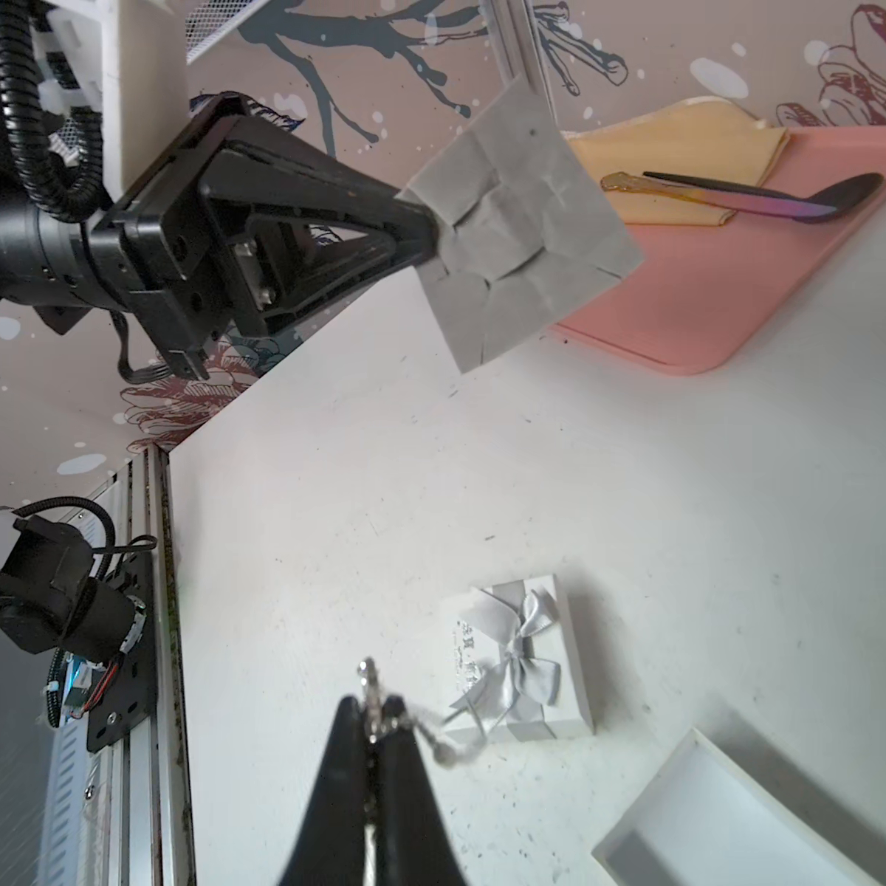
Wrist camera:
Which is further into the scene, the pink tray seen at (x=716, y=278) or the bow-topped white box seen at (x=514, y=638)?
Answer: pink tray
